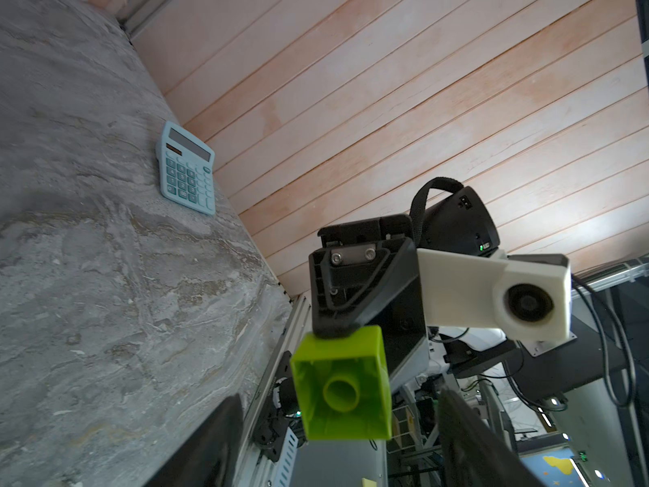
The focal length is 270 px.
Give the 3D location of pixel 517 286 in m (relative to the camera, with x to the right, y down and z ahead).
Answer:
(0.100, 0.021, 0.135)

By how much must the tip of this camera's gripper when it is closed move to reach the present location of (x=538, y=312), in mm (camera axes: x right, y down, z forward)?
(106, -19, 41)

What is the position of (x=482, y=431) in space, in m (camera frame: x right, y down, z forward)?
(0.042, 0.047, 0.069)

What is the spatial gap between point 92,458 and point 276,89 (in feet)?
2.109

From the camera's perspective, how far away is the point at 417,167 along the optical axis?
651 millimetres

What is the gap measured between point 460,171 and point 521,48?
247 millimetres

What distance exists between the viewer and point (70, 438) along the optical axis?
0.269 meters

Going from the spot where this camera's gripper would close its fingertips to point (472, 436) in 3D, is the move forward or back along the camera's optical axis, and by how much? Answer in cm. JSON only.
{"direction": "back", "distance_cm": 2.5}

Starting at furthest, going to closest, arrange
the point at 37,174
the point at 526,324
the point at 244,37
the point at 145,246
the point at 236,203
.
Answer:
the point at 236,203 → the point at 244,37 → the point at 145,246 → the point at 37,174 → the point at 526,324

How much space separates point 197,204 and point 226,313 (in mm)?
205

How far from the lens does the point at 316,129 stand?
25.66 inches

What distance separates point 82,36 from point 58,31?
0.140ft

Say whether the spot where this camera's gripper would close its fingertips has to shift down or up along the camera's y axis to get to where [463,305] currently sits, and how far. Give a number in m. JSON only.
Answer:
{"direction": "up", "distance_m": 0.018}

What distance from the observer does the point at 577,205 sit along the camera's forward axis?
624mm

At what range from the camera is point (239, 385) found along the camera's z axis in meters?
0.472

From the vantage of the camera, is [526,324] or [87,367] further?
[87,367]

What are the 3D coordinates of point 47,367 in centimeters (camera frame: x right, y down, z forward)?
(-26.6, 11.3, 27.8)

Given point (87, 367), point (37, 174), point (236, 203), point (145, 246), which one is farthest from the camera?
point (236, 203)

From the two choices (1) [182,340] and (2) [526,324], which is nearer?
(2) [526,324]

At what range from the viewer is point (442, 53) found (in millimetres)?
569

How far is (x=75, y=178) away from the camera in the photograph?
0.380 m

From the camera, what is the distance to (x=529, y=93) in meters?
0.567

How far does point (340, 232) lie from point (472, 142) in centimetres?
58.5

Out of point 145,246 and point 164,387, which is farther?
point 145,246

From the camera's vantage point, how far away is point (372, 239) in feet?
0.570

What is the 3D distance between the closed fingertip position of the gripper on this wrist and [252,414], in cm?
45.4

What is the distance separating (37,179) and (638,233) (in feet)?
3.788
